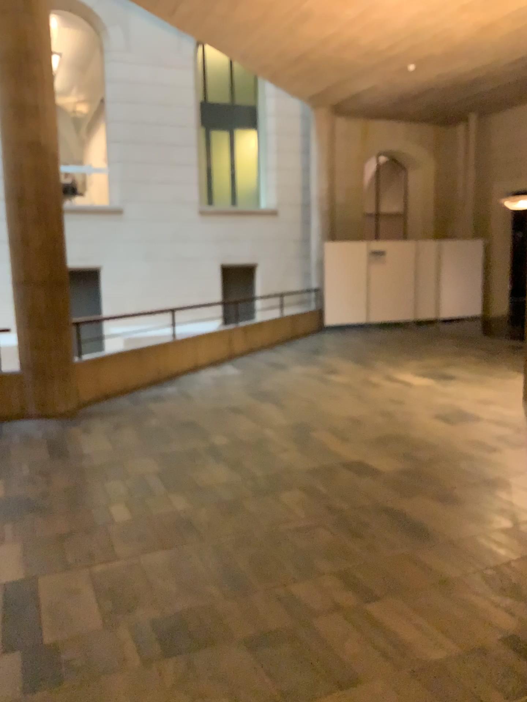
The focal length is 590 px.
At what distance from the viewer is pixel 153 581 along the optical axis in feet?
9.53

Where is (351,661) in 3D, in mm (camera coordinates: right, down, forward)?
(335, 1208, 2297)

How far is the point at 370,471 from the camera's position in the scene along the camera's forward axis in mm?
4289

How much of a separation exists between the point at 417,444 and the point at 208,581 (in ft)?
8.12

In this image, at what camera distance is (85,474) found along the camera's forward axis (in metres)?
4.36

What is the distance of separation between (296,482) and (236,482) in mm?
422

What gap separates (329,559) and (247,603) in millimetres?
564

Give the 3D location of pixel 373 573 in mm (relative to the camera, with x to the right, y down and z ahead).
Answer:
(536, 1106, 2926)

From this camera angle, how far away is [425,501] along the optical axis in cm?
376

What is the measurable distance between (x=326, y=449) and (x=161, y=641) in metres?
2.53

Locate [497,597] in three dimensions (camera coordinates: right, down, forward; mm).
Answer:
(1049, 1125, 2682)

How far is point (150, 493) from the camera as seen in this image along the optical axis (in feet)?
13.1

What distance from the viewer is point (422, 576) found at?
9.46 ft

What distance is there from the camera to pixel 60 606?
2.72 metres

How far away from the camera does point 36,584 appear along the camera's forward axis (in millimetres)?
2910

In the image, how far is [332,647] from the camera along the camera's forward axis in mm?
2381
